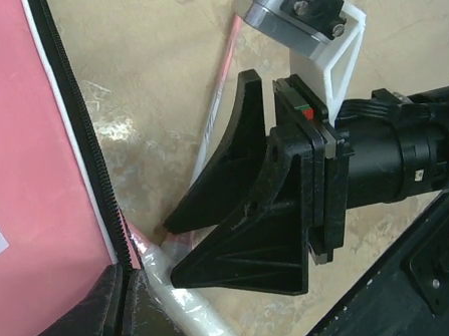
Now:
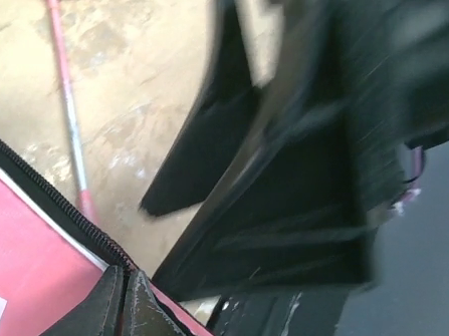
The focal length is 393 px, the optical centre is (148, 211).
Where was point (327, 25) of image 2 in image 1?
moved
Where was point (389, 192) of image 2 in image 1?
moved
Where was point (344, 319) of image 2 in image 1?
out of view
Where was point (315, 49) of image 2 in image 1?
moved
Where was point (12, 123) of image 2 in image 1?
[165, 103]
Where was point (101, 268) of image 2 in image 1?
moved
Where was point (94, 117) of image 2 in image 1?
hidden
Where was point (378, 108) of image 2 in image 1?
moved
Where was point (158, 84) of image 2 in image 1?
hidden
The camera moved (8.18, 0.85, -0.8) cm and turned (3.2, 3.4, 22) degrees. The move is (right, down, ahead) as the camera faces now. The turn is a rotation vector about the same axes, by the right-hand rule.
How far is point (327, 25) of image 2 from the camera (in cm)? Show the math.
In image 1: it moved, so can't triangulate
Depth by eye ≈ 10.0 cm
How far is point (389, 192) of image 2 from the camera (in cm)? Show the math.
In image 1: it moved, so can't triangulate
Depth by eye ≈ 11.9 cm
